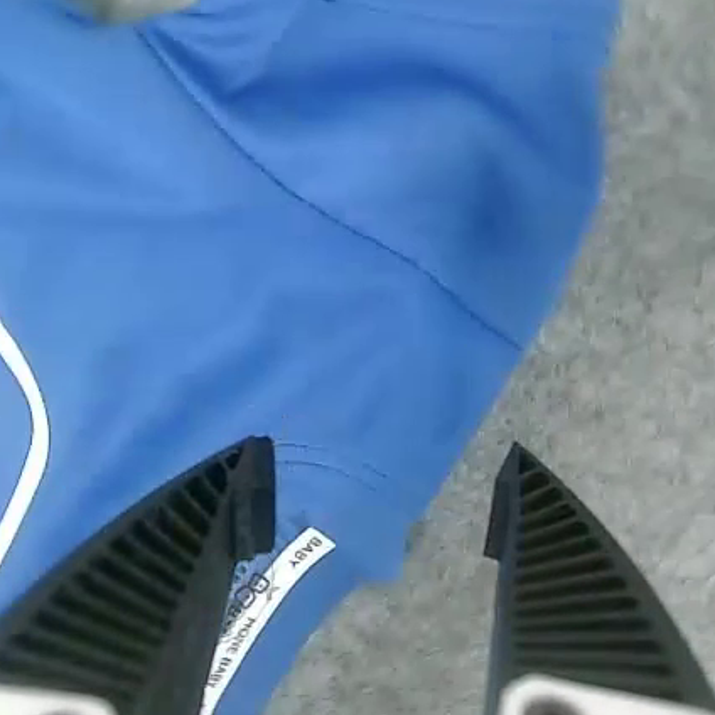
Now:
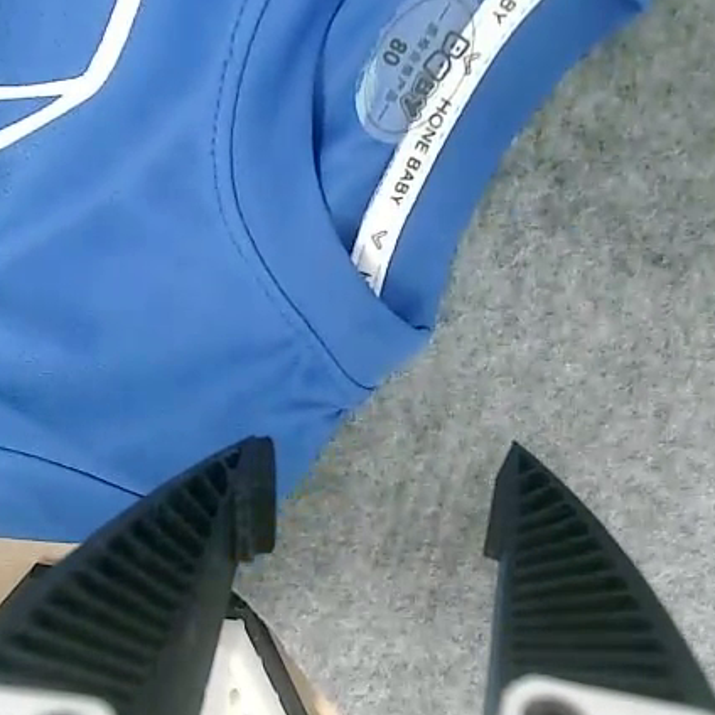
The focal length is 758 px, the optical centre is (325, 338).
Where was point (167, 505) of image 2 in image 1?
on the gripper
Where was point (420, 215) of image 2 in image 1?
[231, 686]
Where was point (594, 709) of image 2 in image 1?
on the gripper
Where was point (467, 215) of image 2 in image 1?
[269, 686]
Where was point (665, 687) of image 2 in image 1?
on the gripper
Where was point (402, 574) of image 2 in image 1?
out of view
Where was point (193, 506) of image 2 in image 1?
on the gripper
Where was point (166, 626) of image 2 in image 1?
on the gripper
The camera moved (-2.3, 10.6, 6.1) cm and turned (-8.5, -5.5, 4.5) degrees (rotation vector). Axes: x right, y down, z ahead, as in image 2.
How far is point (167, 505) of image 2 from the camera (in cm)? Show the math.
Same point in image 1: it moves with the camera, so can't triangulate
Estimated depth ≈ 11.2 cm
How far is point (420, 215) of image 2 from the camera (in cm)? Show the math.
Same point in image 1: (231, 686)
Lens distortion: small
With the camera's turn undone = (231, 686) rotated by (8.5, 5.5, -4.5) degrees = (329, 559)
Shift in y = 559 - 215 = 344 px
Pixels from centre = 559 - 338 = 221 px
Depth = (focal length × move down - pixels from centre × move ahead) / shift = (758 × 10.6 - 221 × 6.1) / 344 = (8034.8 - 1348.1) / 344 = 6686.7 / 344 = 19.4 cm
